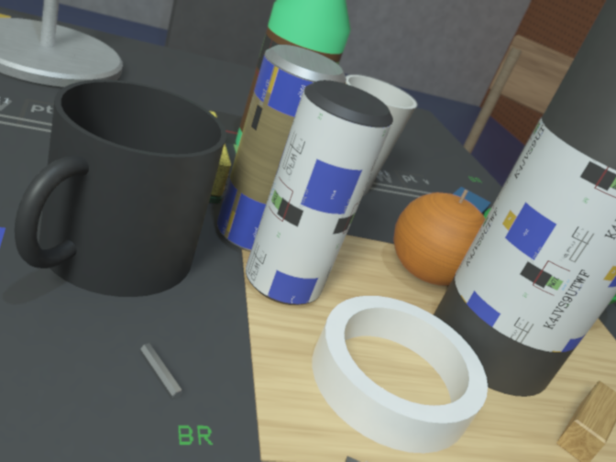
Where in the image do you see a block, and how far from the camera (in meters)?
[592, 423], 0.342 meters

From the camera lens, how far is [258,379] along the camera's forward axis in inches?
12.57

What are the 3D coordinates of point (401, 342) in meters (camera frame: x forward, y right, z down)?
(0.383, 0.060, 0.071)

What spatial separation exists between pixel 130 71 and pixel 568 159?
0.470m

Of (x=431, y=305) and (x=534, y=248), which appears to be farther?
(x=431, y=305)

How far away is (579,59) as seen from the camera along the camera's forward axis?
0.315 m

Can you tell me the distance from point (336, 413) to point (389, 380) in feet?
0.158

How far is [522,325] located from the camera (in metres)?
0.350

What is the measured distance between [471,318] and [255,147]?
0.172 m

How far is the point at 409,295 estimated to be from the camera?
0.435m

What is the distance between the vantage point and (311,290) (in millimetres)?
375

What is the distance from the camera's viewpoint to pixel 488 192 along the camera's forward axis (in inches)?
26.12

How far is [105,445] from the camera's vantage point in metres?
0.261

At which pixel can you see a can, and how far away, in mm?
(316,190), 334 mm

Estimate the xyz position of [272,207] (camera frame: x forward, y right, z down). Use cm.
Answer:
(35.5, -2.1, -1.4)

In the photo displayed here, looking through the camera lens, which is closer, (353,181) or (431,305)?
(353,181)

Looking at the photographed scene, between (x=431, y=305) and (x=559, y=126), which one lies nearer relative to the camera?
(x=559, y=126)

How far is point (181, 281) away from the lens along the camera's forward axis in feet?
1.210

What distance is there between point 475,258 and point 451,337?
0.051 m
